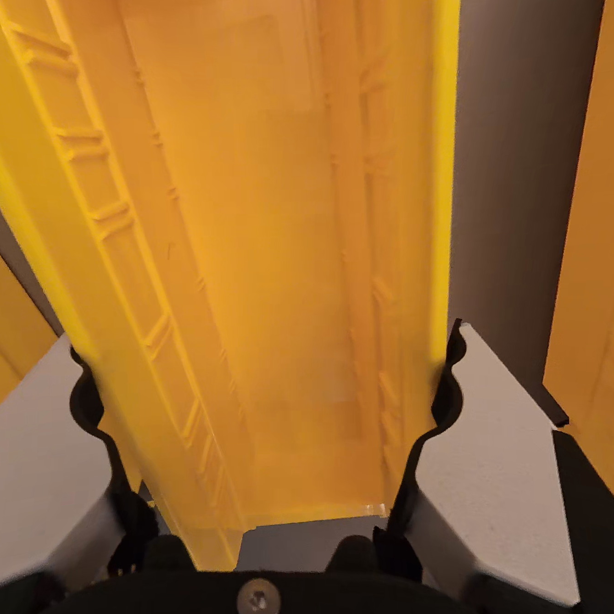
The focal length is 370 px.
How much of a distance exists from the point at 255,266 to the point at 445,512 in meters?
0.156

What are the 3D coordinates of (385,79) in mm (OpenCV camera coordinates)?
(20, -60, 110)

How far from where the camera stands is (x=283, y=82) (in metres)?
0.168

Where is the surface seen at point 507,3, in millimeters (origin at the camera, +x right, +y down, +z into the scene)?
(86, -132, 189)

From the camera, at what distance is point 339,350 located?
0.220 metres

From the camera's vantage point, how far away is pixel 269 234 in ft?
0.634

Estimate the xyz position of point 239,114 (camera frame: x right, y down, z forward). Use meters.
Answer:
(-0.031, -0.084, 0.171)

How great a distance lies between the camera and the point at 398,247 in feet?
0.385

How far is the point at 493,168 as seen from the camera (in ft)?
0.709

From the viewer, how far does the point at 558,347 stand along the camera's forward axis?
247 millimetres

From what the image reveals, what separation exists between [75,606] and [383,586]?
4.2cm

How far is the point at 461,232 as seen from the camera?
0.750 ft

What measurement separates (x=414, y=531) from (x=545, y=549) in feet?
0.066

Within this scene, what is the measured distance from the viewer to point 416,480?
0.070 meters

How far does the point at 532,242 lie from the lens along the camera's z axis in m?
0.234

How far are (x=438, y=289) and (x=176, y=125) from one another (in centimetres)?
13.7
